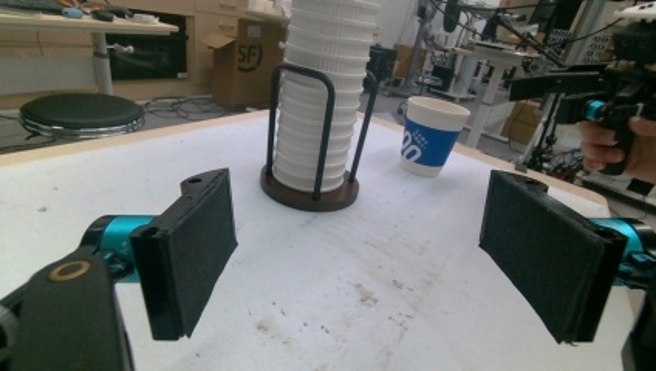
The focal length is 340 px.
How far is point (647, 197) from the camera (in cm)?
224.3
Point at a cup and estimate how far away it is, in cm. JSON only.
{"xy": [435, 118], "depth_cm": 40.9}
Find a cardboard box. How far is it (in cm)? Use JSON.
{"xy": [249, 53], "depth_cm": 245.8}
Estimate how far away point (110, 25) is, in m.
1.224
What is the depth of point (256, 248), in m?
0.267
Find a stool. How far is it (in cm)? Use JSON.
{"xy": [76, 115], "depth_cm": 98.3}
